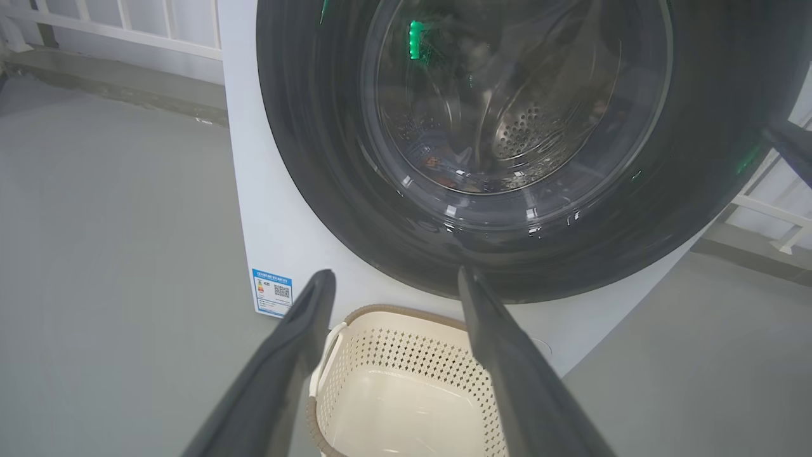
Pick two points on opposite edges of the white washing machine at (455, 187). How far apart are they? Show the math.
Actual size ≈ 53.9 cm
Endpoints: (238, 187), (739, 187)
Apparent size = 739 − 238 = 501 px
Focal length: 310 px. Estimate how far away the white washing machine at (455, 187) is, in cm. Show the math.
Distance = focal length × actual size ÷ apparent size = 310 × 53.9 ÷ 501 = 33.4 cm
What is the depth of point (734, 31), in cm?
22.0
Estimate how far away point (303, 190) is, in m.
0.356
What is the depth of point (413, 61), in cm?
31.9
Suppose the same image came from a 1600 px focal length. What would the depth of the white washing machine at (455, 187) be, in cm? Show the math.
Distance = focal length × actual size ÷ apparent size = 1600 × 53.9 ÷ 501 = 172.1 cm
